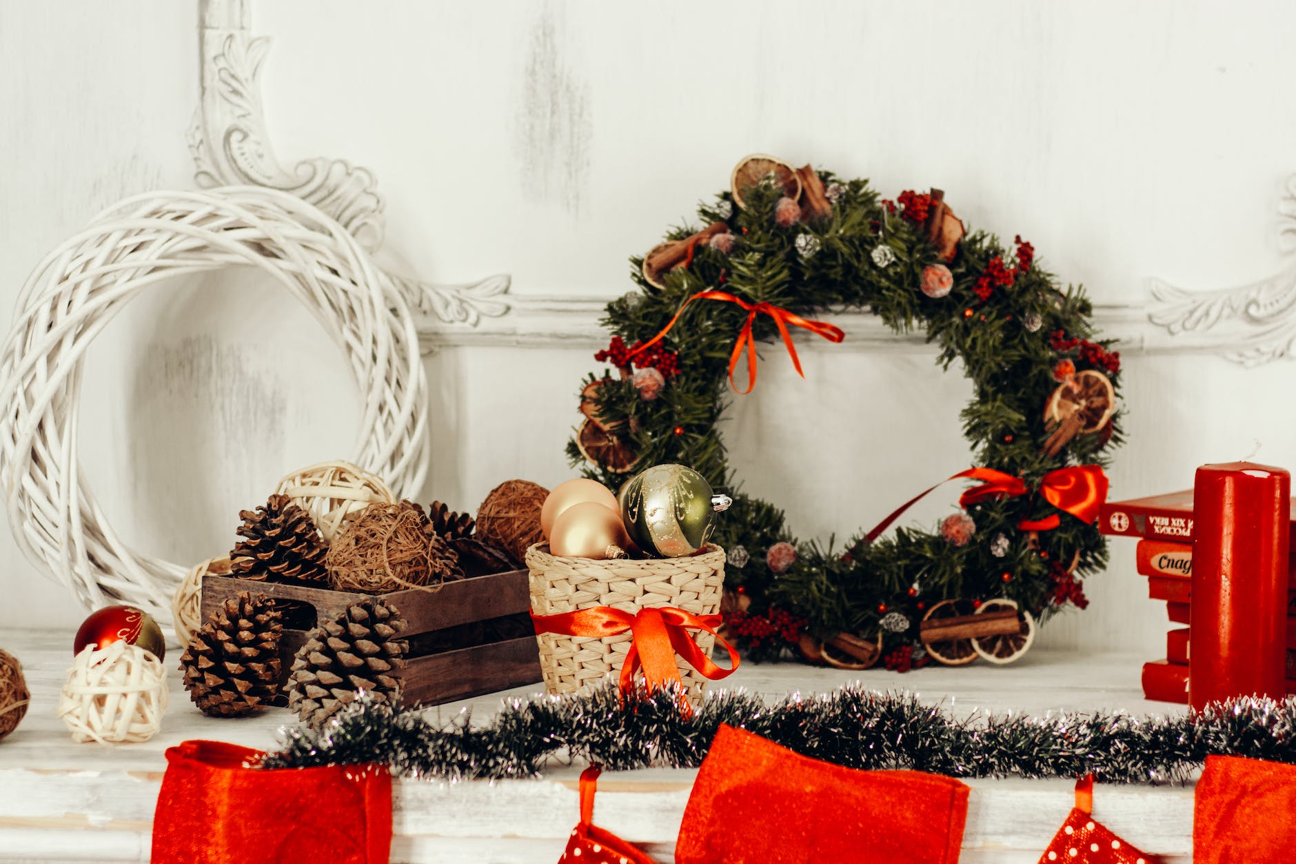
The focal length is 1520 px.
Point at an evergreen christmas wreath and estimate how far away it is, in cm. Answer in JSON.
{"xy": [910, 288], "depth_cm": 115.0}
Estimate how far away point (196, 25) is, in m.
1.295
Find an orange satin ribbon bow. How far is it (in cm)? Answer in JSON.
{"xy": [1054, 491], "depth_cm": 112.2}
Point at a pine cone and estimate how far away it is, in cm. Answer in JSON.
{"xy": [235, 658], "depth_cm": 98.4}
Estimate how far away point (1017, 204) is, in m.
1.265
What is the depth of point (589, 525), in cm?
96.8
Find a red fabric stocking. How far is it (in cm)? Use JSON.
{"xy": [815, 809], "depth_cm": 86.1}
